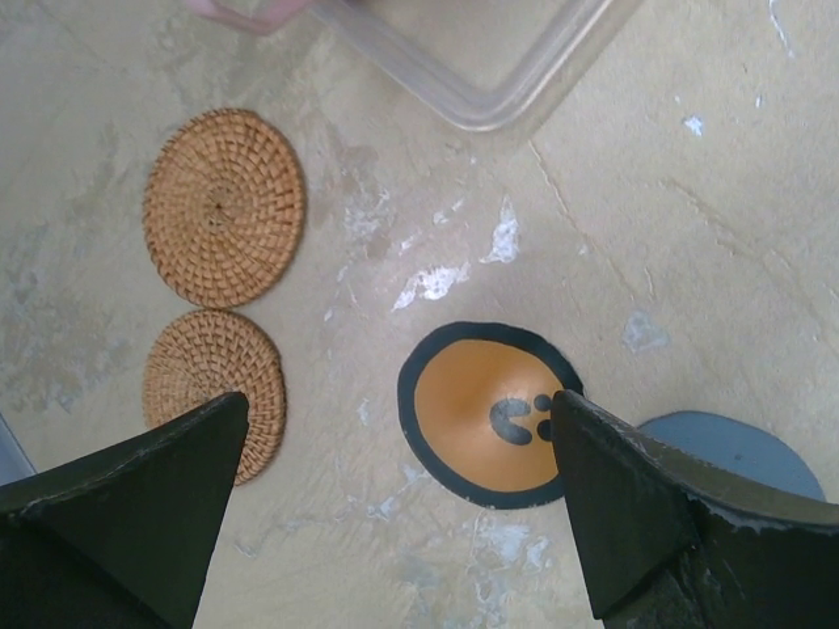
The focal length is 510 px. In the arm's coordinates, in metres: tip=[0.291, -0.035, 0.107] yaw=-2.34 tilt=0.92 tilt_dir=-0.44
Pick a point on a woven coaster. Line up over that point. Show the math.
Woven coaster: pixel (226, 190)
Where the gripper would land: (482, 377)
Gap right in the image ≈ -0.140 m
Gap up in the image ≈ 0.097 m
Image right, in the arm's axes = (cos(yaw), sin(yaw)) = (cos(-2.34), sin(-2.34)) = (-0.696, -0.718)
Image up, in the arm's axes = (-sin(yaw), cos(yaw)) = (0.718, -0.696)
Move = gap right * image right + gap up * image up = -0.140 * (-0.696, -0.718) + 0.097 * (0.718, -0.696) = (0.167, 0.033) m
Goal = tip + move = (0.291, -0.035) + (0.167, 0.033) = (0.458, -0.002) m
Distance to move = sqrt(0.167^2 + 0.033^2) = 0.170 m
Lined up already (within 0.02 m)? 0.170 >= 0.02, so no
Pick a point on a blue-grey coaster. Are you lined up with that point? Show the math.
Blue-grey coaster: pixel (736, 446)
Where the gripper would land: (482, 377)
Gap right in the image ≈ 0.101 m
Gap up in the image ≈ -0.023 m
Image right, in the arm's axes = (cos(yaw), sin(yaw)) = (cos(-2.34), sin(-2.34)) = (-0.696, -0.718)
Image up, in the arm's axes = (-sin(yaw), cos(yaw)) = (0.718, -0.696)
Move = gap right * image right + gap up * image up = 0.101 * (-0.696, -0.718) + (-0.023) * (0.718, -0.696) = (-0.087, -0.057) m
Goal = tip + move = (0.291, -0.035) + (-0.087, -0.057) = (0.204, -0.092) m
Distance to move = sqrt((-0.087)^2 + (-0.057)^2) = 0.104 m
Lined up (within 0.02 m)? 0.104 >= 0.02, so no
